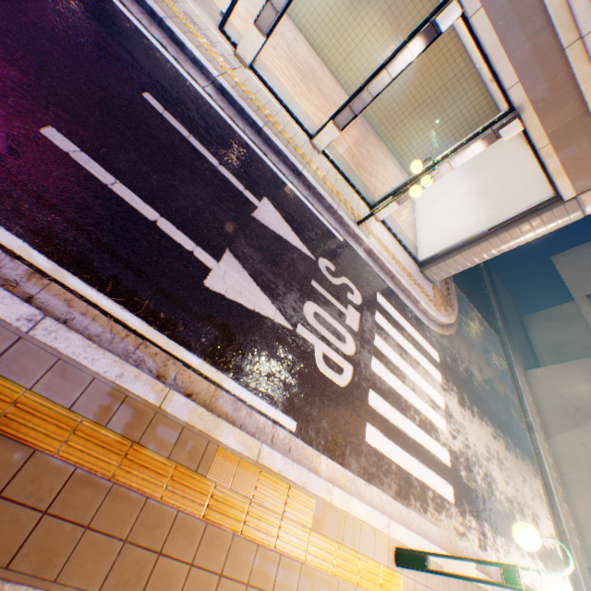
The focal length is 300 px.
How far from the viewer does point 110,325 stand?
3.33m

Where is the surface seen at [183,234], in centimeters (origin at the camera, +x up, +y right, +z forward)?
(94, -172, 454)

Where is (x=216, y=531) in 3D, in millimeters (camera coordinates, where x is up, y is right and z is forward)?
(-2425, -811, 3037)

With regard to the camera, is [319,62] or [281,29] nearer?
[281,29]

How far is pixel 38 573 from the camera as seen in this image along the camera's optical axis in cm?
216

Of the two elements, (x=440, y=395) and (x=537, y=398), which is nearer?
(x=440, y=395)

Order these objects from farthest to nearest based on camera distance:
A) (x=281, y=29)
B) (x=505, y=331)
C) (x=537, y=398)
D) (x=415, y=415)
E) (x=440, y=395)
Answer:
1. (x=505, y=331)
2. (x=537, y=398)
3. (x=281, y=29)
4. (x=440, y=395)
5. (x=415, y=415)

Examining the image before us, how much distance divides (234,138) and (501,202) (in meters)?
8.82

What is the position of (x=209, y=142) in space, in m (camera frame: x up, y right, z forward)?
(3.03, -1.71, 5.86)

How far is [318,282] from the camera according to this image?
6473 mm

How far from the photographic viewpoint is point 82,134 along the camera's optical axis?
406 centimetres

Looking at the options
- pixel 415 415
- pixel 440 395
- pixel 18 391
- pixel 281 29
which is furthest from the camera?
pixel 281 29

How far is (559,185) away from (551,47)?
3.24 metres

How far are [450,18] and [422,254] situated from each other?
679 cm

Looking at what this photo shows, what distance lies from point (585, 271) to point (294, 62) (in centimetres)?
1888

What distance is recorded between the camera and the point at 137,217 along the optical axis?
4113 mm

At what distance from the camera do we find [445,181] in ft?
44.2

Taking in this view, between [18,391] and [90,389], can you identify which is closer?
[18,391]

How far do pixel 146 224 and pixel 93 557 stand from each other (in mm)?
3611

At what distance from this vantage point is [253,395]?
13.9ft

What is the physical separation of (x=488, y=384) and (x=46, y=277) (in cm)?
1364

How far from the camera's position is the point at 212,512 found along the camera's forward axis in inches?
121

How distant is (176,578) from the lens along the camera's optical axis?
2.67m
